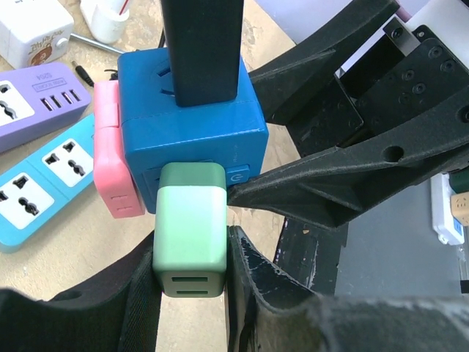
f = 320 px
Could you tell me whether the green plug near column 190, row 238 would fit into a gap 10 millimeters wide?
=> no
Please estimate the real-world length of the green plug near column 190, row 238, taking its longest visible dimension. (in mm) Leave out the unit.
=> 53
